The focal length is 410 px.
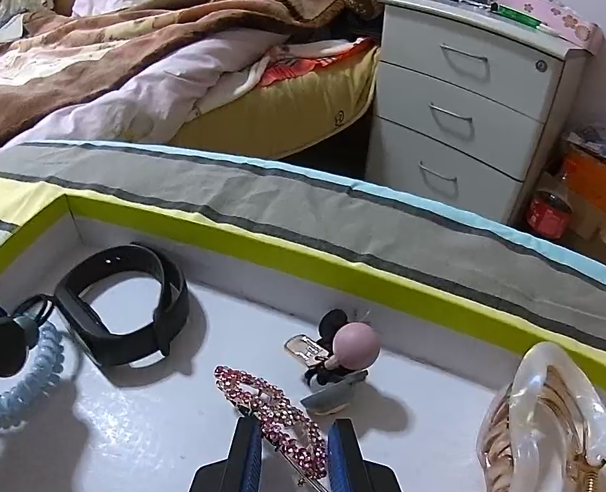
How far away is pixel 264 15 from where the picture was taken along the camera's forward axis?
29.08 inches

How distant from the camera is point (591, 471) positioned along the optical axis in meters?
0.089

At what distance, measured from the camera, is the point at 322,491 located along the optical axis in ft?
0.355

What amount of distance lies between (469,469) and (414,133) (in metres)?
0.854

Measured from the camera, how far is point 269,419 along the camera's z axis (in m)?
0.120

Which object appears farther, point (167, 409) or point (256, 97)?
point (256, 97)

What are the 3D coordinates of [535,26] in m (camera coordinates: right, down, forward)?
(0.535, -0.549, 0.750)

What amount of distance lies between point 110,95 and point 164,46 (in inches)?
6.81

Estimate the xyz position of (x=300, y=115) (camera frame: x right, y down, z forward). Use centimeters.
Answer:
(-0.4, -26.9, 80.8)

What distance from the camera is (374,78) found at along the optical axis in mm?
880

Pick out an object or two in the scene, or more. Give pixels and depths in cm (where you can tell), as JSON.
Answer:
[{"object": "blue coil tie", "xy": [20, 387]}, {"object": "pink hair clip", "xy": [272, 407], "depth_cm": 12.4}, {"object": "tray", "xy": [425, 276]}, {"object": "black cord", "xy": [37, 309]}, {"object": "small bobble tie", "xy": [346, 348]}, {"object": "black band", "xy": [128, 309]}]

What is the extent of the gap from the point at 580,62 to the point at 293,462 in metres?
1.046

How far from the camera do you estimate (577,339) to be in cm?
16.7

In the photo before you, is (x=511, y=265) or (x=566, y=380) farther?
(x=511, y=265)

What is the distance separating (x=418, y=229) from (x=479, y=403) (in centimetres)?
10.6

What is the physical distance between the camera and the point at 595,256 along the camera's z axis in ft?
2.713

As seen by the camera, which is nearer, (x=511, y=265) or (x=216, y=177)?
(x=511, y=265)

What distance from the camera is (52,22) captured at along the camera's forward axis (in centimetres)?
137.8
